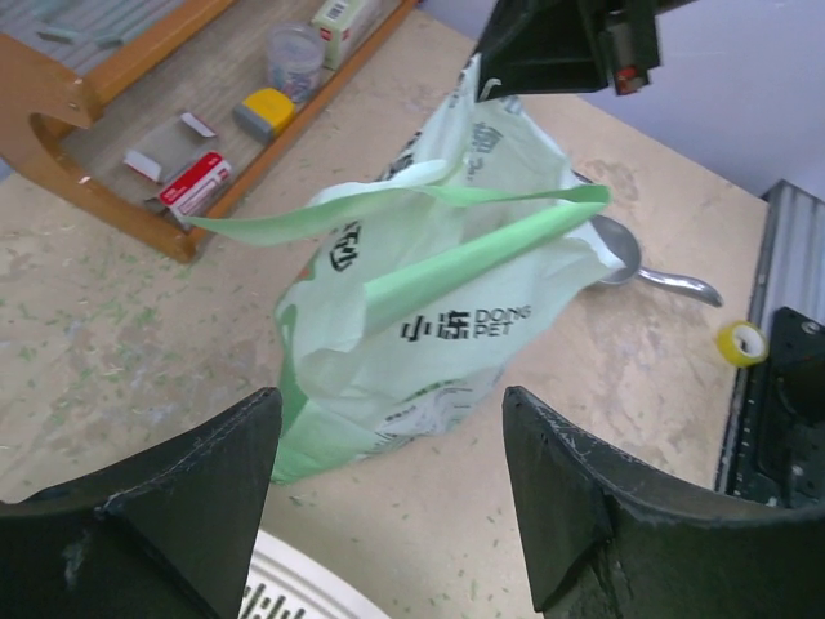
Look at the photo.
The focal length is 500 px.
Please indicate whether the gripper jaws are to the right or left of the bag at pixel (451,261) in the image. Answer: Left
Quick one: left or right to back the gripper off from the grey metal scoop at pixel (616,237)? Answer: Left
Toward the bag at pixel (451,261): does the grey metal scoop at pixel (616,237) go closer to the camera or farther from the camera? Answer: Closer
